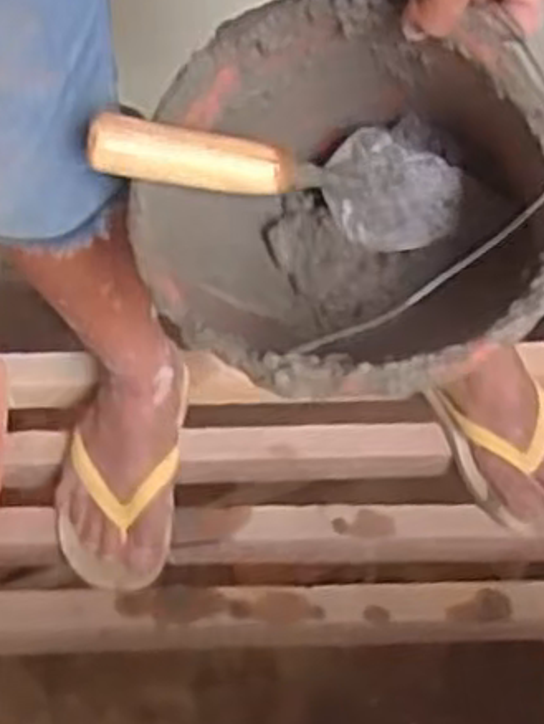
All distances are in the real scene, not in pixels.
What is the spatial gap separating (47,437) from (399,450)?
33.3cm

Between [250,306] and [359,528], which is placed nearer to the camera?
[250,306]

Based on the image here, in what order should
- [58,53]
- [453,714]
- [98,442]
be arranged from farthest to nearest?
[453,714], [98,442], [58,53]

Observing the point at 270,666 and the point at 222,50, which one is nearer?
the point at 222,50

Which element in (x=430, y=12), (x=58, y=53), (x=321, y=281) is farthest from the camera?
(x=321, y=281)

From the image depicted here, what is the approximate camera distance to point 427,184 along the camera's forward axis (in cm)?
71.3

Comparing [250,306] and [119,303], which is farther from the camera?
[119,303]

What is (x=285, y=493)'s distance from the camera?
146.0 centimetres

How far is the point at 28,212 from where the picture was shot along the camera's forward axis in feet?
2.373

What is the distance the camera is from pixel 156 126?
64.5cm

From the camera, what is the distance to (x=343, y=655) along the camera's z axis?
2.076m

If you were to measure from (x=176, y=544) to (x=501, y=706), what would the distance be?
3.915 ft

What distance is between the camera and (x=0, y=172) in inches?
26.79

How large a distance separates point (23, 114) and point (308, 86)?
0.576 feet

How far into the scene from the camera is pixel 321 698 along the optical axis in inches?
80.22

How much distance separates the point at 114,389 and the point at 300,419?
18.2 cm

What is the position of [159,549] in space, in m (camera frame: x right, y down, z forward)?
(-0.097, 0.163, 0.957)

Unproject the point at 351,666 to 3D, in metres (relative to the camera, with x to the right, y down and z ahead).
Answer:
(0.149, 0.573, 2.062)

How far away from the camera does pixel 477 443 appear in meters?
1.006

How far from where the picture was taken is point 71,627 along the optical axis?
950 millimetres

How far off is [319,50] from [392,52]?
0.145 ft

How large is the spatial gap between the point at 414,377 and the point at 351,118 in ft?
0.720

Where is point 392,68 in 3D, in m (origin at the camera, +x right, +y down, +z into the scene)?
(0.073, -0.176, 0.663)
